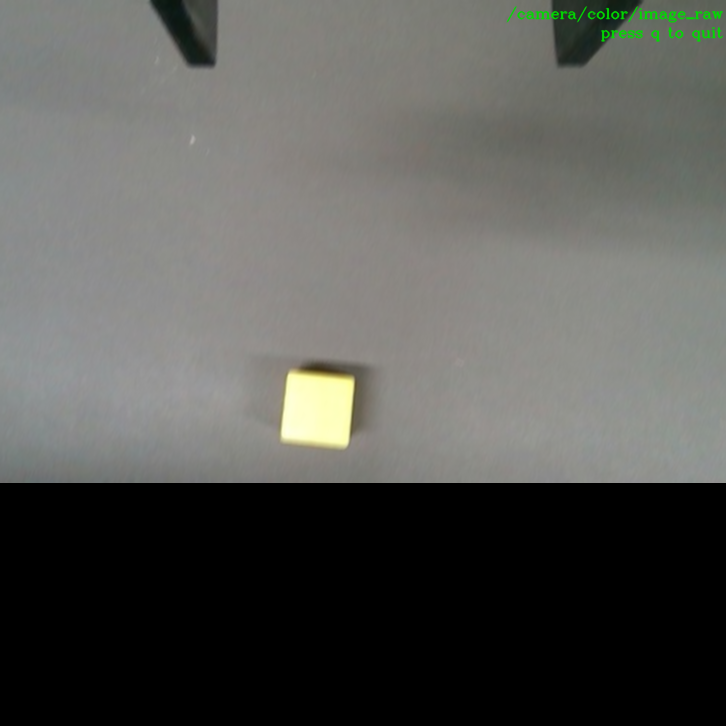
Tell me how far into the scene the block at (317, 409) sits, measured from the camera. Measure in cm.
42.1 cm
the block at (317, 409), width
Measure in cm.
5.2 cm
